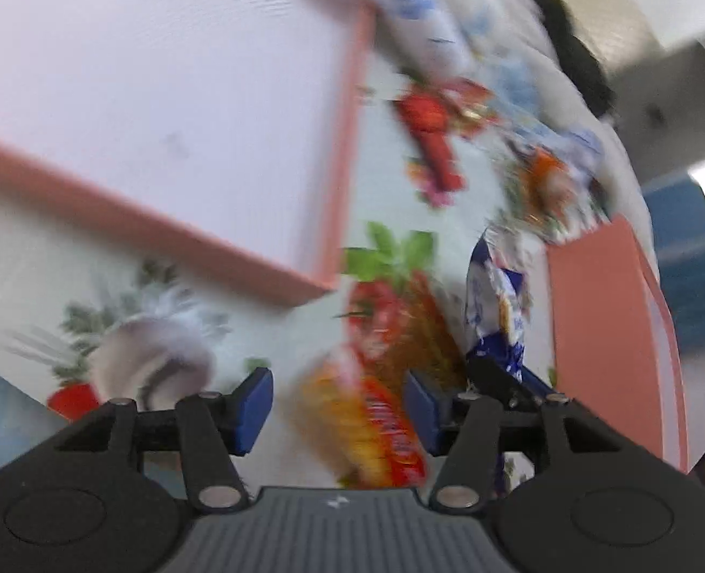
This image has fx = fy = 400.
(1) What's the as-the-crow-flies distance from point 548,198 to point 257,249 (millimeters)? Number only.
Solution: 395
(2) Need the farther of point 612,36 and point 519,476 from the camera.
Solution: point 612,36
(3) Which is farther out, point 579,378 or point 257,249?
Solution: point 579,378
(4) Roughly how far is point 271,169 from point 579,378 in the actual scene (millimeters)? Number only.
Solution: 354
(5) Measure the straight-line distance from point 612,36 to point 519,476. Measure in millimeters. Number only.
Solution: 2102
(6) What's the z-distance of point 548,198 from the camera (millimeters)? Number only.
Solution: 453
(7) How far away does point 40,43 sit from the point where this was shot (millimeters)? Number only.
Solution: 136
